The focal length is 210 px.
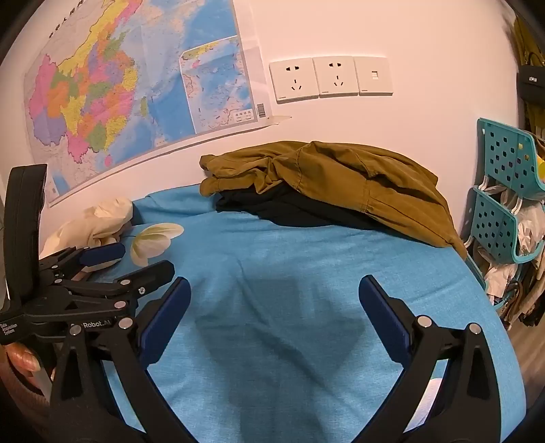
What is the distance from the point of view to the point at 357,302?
0.580 feet

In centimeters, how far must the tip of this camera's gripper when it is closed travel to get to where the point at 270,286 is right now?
9.3

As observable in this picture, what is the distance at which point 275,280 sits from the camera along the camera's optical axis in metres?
0.222

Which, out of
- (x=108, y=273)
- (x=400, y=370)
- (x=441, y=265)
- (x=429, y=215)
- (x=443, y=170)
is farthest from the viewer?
(x=443, y=170)

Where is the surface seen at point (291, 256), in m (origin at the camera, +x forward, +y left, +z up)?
(0.249, -0.021, -0.042)

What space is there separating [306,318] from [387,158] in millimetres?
229

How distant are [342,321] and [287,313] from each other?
53 millimetres

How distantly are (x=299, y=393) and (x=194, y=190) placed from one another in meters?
0.384

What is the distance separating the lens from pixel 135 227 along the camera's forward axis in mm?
396

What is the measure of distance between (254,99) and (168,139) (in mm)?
190

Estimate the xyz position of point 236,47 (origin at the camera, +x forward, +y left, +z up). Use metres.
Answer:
(0.263, 0.066, 0.304)

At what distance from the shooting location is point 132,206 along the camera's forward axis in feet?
1.339

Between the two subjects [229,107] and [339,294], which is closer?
[339,294]

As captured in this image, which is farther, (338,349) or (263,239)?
(263,239)

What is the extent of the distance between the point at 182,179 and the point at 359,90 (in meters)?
0.391

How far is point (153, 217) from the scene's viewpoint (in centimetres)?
41.9

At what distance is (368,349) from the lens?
134 millimetres

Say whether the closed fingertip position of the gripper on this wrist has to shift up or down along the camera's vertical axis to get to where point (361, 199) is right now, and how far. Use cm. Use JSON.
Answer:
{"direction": "up", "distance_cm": 6.3}

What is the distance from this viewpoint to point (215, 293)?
21.8 centimetres

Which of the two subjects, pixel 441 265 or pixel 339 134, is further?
pixel 339 134

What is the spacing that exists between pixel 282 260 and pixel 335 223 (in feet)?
0.303

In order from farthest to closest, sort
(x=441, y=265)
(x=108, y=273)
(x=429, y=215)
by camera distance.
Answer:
1. (x=108, y=273)
2. (x=429, y=215)
3. (x=441, y=265)

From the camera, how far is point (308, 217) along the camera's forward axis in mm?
288

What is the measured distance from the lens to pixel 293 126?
0.338 m

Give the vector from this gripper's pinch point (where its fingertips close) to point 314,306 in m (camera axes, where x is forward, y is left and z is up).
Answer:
(0.055, -0.037, -0.045)

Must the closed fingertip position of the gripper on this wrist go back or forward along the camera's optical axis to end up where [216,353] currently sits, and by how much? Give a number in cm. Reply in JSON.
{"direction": "forward", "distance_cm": 2.5}

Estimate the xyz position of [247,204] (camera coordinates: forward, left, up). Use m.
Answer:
(0.330, 0.043, 0.028)
